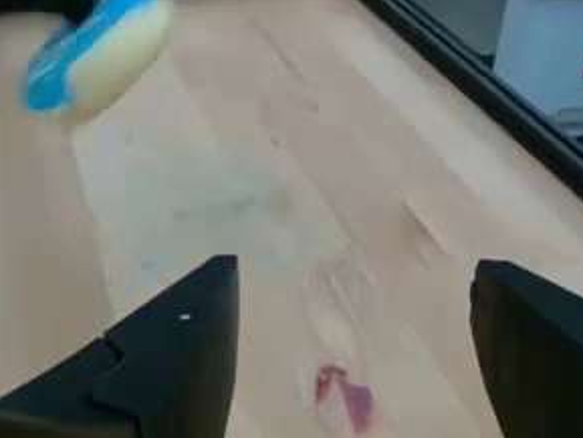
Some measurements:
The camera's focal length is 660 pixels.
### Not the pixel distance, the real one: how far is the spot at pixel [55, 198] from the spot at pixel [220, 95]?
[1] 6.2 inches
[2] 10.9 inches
[1] 6.2 inches

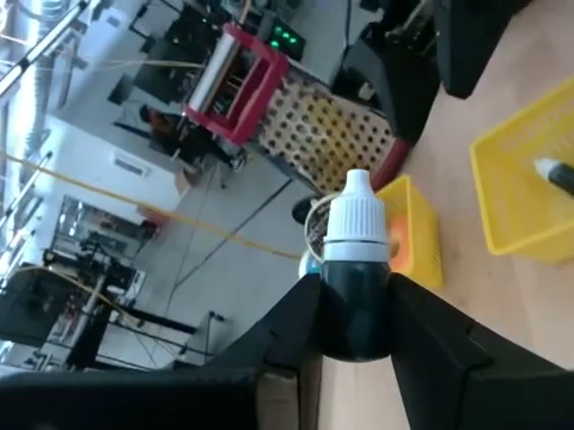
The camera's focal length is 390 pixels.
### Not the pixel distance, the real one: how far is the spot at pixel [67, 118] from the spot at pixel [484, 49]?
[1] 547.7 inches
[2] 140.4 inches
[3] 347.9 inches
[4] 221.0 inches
[4] 221.0 inches

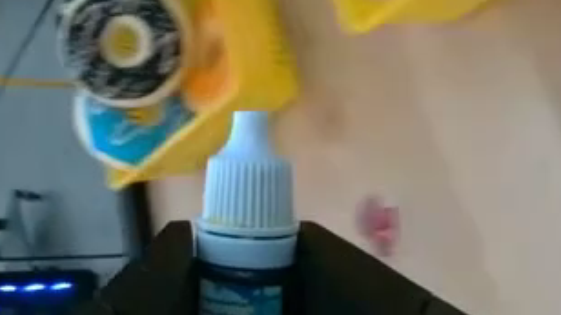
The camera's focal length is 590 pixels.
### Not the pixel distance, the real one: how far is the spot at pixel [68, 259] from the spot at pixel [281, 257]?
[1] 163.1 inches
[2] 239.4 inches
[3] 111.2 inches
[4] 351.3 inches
[3] 111.2 inches

